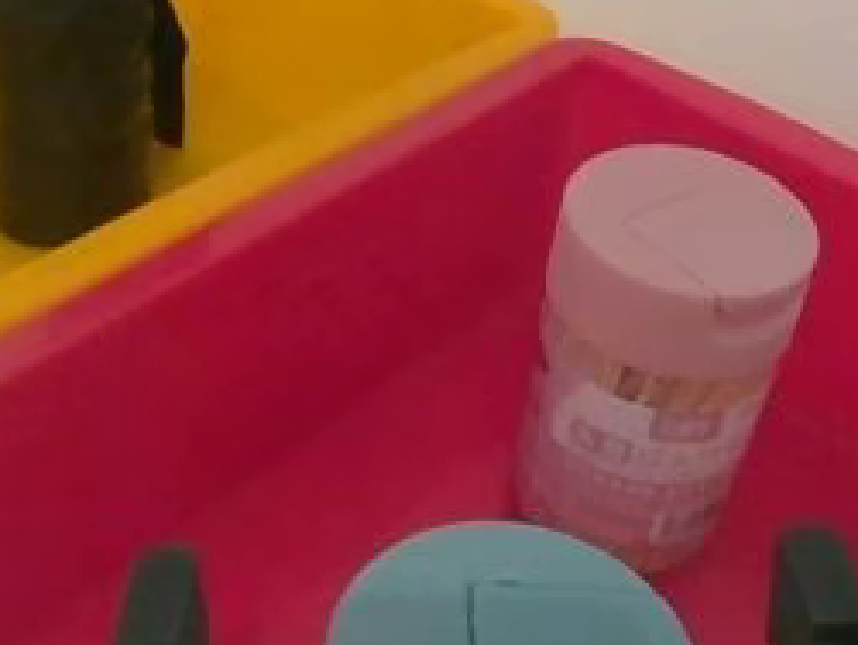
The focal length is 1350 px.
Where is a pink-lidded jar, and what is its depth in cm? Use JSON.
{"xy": [684, 252], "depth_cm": 24.5}
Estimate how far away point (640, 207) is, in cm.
25.5
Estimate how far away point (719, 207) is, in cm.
25.6
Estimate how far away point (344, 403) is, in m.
0.309
